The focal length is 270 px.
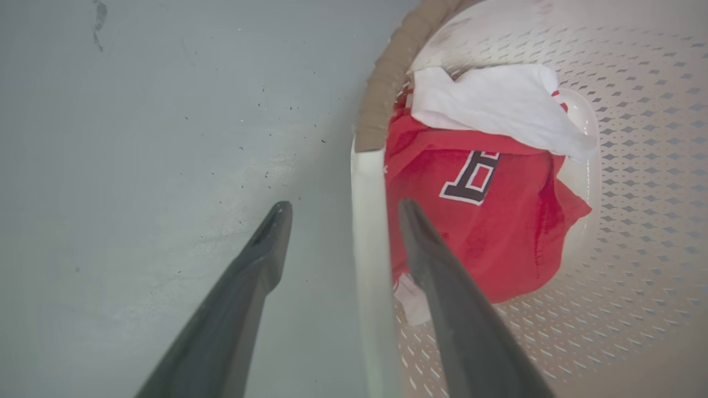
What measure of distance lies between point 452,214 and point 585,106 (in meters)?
0.207

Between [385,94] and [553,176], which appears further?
[553,176]

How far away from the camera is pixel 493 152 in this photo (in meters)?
0.184

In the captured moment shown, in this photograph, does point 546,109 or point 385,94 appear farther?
point 546,109

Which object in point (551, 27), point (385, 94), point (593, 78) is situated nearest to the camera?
point (385, 94)

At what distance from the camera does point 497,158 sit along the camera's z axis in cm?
18.6

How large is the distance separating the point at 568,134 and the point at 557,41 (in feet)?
0.202

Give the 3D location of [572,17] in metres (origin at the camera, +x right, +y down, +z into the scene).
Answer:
(0.119, -0.093, 0.141)

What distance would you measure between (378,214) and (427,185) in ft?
0.276

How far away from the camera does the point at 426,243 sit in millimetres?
83

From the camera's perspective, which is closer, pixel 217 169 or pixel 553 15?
pixel 553 15

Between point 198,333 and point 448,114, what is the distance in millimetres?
178

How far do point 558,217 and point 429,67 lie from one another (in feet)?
0.491

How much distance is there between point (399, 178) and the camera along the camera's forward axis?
0.579 feet

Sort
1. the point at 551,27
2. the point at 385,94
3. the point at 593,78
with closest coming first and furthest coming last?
the point at 385,94 → the point at 551,27 → the point at 593,78

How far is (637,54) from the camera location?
0.587 feet

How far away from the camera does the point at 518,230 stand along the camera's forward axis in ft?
0.648

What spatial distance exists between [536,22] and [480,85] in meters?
0.055

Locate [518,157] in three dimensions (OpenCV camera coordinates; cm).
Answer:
(11.8, -2.2, 19.3)

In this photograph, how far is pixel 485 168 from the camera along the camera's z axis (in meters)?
0.180

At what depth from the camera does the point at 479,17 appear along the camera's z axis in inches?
5.09

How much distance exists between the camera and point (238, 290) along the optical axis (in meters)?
0.071

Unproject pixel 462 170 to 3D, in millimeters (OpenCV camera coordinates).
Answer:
(70, -12, 175)
